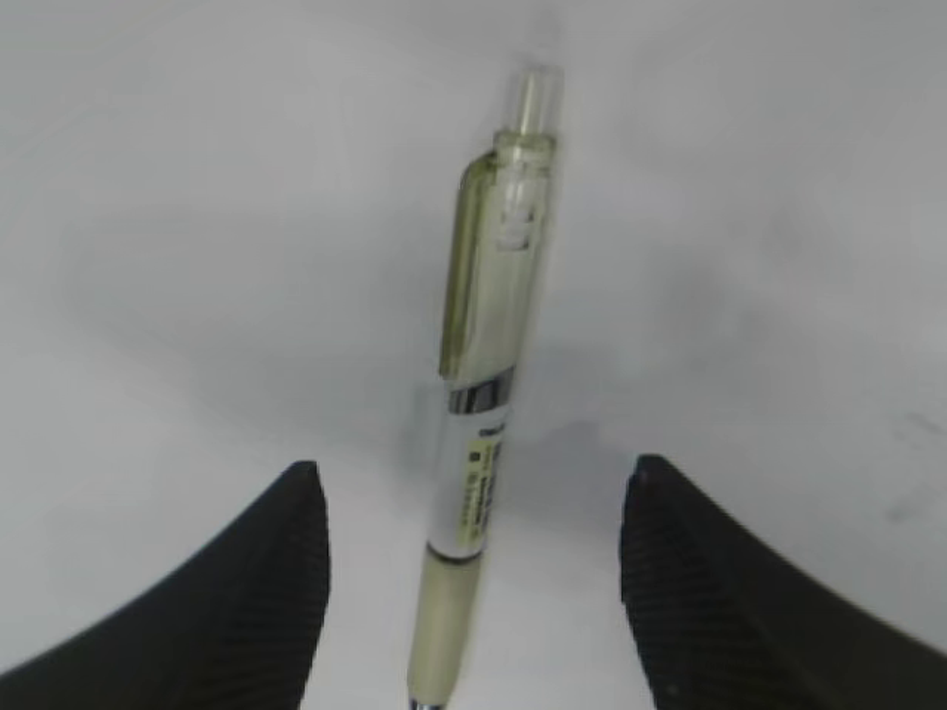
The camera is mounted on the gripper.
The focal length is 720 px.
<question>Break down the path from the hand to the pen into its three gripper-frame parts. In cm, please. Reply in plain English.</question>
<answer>0.6 centimeters to the right, 3.9 centimeters up and 2.2 centimeters forward in the hand's frame.</answer>
